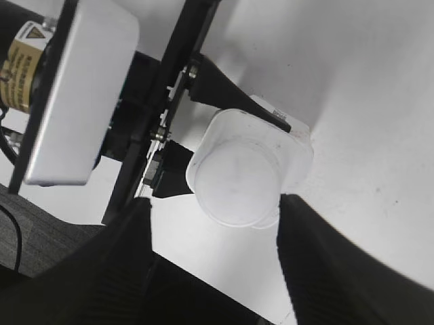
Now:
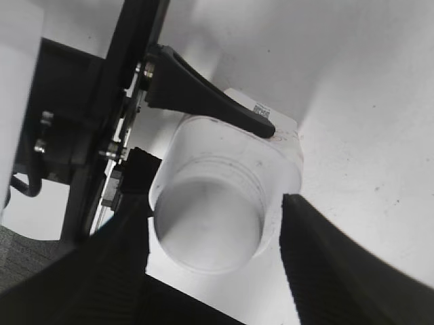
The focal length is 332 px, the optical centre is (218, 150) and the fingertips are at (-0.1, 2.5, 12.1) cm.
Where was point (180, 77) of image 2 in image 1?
[219, 77]
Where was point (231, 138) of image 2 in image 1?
[256, 126]
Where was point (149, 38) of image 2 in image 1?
[193, 48]
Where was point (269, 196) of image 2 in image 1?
[285, 171]
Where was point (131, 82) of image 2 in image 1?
[175, 82]
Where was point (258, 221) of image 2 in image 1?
[279, 183]
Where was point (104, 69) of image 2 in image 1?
[160, 68]
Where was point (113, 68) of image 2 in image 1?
[167, 68]
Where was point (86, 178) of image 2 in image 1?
[137, 155]
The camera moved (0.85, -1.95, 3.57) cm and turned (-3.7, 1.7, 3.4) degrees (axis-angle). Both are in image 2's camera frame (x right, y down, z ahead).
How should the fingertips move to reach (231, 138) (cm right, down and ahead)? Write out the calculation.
In image 1: (256, 126)
Lens distortion: small
Corrected for the turn = (256, 126) rotated by (3.7, -1.7, -3.4) degrees = (244, 102)
Parallax in y = 102 − 138 = -36 px
Pixels from centre = 102 − 150 = -48 px
Depth = (focal length × move down − pixels from centre × move ahead) / parallax = (332 × (-1.95) − (-48) × 3.57) / (-36) = (-647.4 − (-171.36)) / (-36) = -476.04 / (-36) = 13.2 cm
Right of the camera = (x − centre x) × depth / focal length = (231 − 218) × 13.2 / 332 = 0.5 cm
Down from the camera = (y − centre y) × depth / focal length = (138 − 150) × 13.2 / 332 = -0.5 cm
Offset = (right, down, depth) − fingertips = (0.5, -0.5, 13.2) − (-0.1, 2.5, 12.1) = (0.6, -3.0, 1.1) cm
Would the fingertips close on that exact spot? no
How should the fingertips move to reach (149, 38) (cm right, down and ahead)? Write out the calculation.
In image 1: (193, 48)
Lens distortion: small
Corrected for the turn = (193, 48) rotated by (3.7, -1.7, -3.4) degrees = (176, 26)
Parallax in x = 176 − 149 = 27 px
Pixels from centre = 176 − 218 = -42 px
Depth = (focal length × move right − pixels from centre × move ahead) / parallax = (332 × 0.85 − (-42) × 3.57) / 27 = (282.2 − (-149.94)) / 27 = 432.14 / 27 = 16.0 cm
Right of the camera = (x − centre x) × depth / focal length = (149 − 218) × 16.0 / 332 = -3.3 cm
Down from the camera = (y − centre y) × depth / focal length = (38 − 150) × 16.0 / 332 = -5.4 cm
Offset = (right, down, depth) − fingertips = (-3.3, -5.4, 16.0) − (-0.1, 2.5, 12.1) = (-3.2, -7.9, 3.9) cm
Would the fingertips close on that exact spot? no
